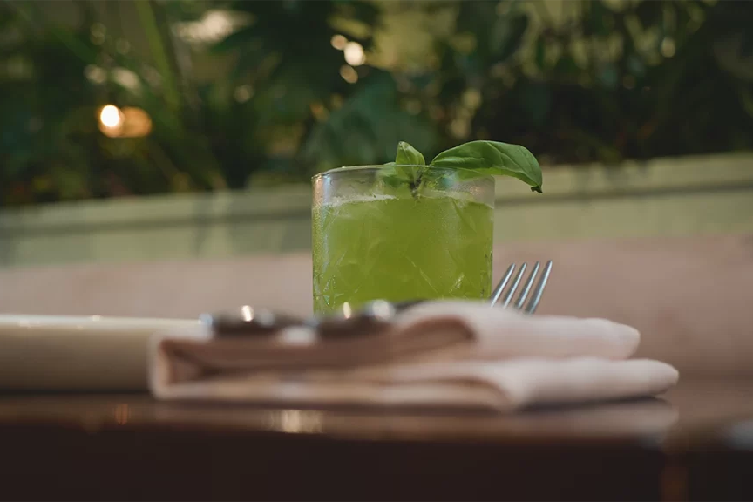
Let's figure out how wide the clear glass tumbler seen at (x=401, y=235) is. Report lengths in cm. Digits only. 8.7
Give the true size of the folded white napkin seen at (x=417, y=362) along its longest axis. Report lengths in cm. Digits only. 18.2
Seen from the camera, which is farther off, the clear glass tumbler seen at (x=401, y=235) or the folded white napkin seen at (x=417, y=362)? clear glass tumbler
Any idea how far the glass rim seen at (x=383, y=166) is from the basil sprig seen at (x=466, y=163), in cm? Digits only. 4.0
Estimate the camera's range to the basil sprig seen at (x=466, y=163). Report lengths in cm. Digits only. 54.6
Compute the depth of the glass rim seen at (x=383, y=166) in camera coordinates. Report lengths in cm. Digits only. 55.7
